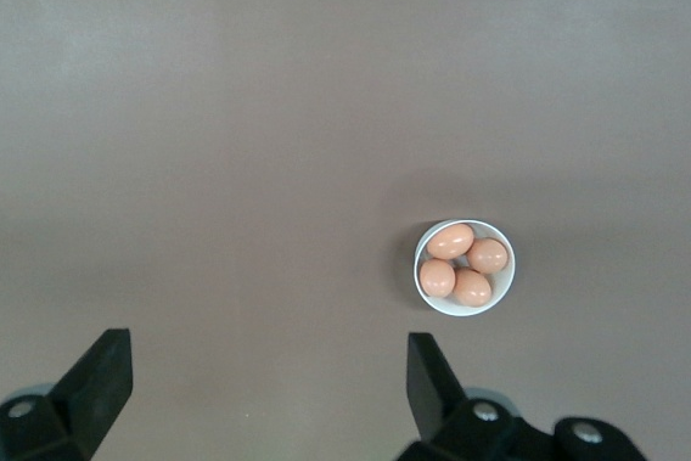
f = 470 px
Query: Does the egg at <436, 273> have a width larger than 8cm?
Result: No.
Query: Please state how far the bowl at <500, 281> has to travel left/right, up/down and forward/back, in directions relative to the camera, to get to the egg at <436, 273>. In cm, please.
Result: Left by 8.5cm, up by 1.5cm and back by 2.0cm.
